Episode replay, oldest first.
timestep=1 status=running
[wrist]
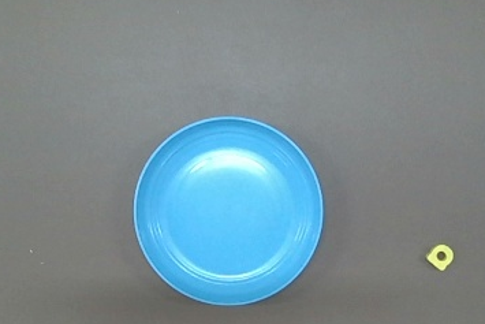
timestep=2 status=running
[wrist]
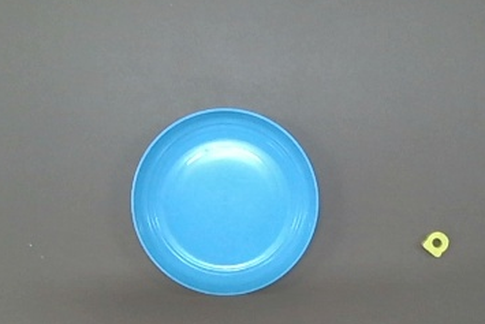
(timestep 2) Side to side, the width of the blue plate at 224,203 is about eight inches.
